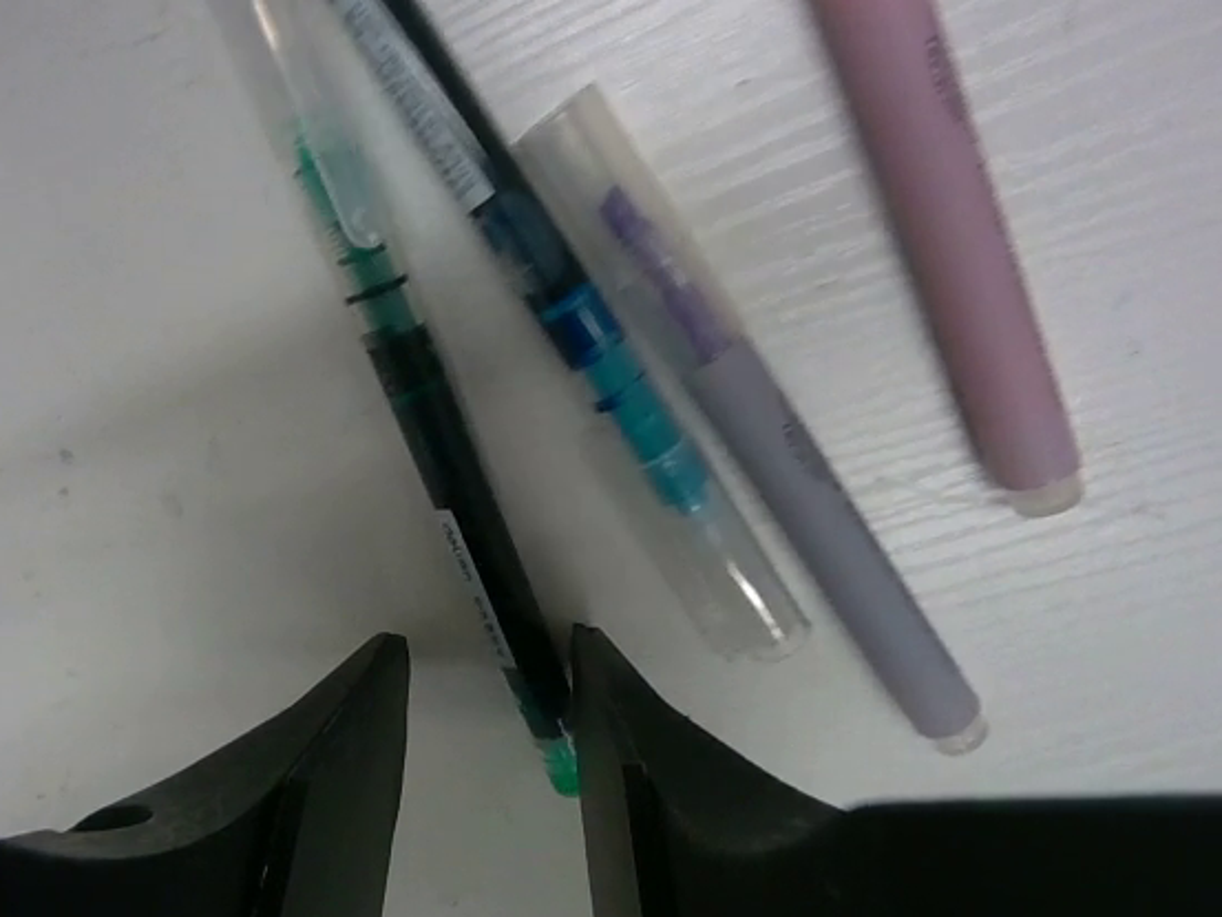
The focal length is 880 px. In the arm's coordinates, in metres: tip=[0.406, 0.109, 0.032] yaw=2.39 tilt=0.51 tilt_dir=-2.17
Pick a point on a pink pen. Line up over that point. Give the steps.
Pink pen: at (891, 49)
Where the gripper would land: (488, 649)
Gap right in the image ≈ 0.053 m
Gap up in the image ≈ 0.088 m
Image right, in the arm's axes = (cos(yaw), sin(yaw)) = (cos(2.39), sin(2.39)) = (-0.731, 0.683)
Image up, in the arm's axes = (-sin(yaw), cos(yaw)) = (-0.683, -0.731)
Move = gap right · image right + gap up · image up = 0.053 · (-0.731, 0.683) + 0.088 · (-0.683, -0.731) = (-0.099, -0.028) m
Target = tip + move = (0.406, 0.109) + (-0.099, -0.028) = (0.307, 0.081) m
Length of the move = √((-0.099)² + (-0.028)²) = 0.103 m
Already lined up (within 0.02 m)? 0.103 ≥ 0.02, so no
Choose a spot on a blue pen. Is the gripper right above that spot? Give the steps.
Blue pen: at (728, 584)
Where the gripper would land: (488, 649)
Gap right in the image ≈ 0.040 m
Gap up in the image ≈ 0.011 m
Image right, in the arm's axes = (cos(yaw), sin(yaw)) = (cos(2.39), sin(2.39)) = (-0.731, 0.683)
Image up, in the arm's axes = (-sin(yaw), cos(yaw)) = (-0.683, -0.731)
Move = gap right · image right + gap up · image up = 0.040 · (-0.731, 0.683) + 0.011 · (-0.683, -0.731) = (-0.037, 0.019) m
Target = tip + move = (0.406, 0.109) + (-0.037, 0.019) = (0.369, 0.128) m
Length of the move = √((-0.037)² + 0.019²) = 0.042 m
Lined up (within 0.02 m)? 0.042 ≥ 0.02, so no
